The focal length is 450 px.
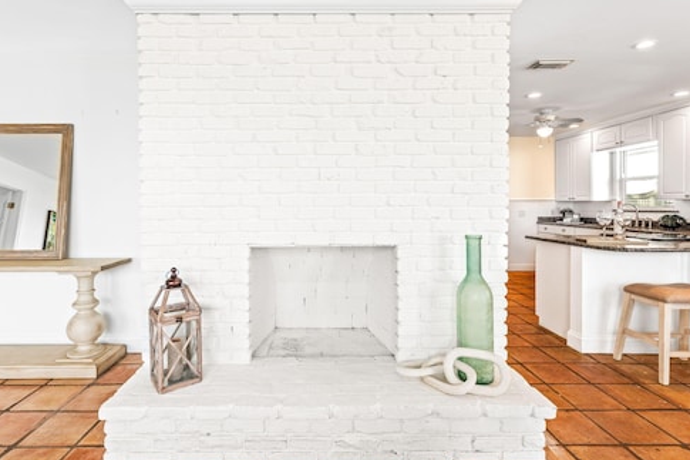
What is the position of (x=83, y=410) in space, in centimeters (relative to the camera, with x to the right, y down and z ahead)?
(-147, 101, 249)

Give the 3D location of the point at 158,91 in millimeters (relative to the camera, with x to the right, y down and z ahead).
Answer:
(-1016, -751, 2372)

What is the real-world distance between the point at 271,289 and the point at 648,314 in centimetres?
286

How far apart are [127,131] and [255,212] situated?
58.6 inches

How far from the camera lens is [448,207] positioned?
2530 mm

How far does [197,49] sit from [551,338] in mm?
3516

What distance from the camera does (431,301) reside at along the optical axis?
8.36ft

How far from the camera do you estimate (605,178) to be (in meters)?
6.47

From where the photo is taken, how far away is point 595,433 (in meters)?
2.39

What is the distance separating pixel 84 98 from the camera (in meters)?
3.18

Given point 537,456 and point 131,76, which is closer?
point 537,456

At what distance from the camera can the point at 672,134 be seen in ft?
16.9

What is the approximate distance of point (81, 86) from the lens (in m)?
3.17

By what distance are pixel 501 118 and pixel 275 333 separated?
187 cm

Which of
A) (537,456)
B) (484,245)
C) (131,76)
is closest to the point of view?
(537,456)

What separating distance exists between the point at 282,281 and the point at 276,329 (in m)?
0.32

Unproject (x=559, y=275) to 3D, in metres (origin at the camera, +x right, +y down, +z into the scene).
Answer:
(1.79, 0.38, 3.96)

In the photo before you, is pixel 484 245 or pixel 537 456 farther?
pixel 484 245

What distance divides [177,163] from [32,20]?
136 centimetres

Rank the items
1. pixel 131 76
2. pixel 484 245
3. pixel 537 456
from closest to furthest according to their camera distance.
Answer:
pixel 537 456 → pixel 484 245 → pixel 131 76

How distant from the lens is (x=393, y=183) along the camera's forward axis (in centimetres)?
250

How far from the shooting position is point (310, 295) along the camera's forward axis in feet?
9.90

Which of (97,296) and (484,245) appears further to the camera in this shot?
(97,296)
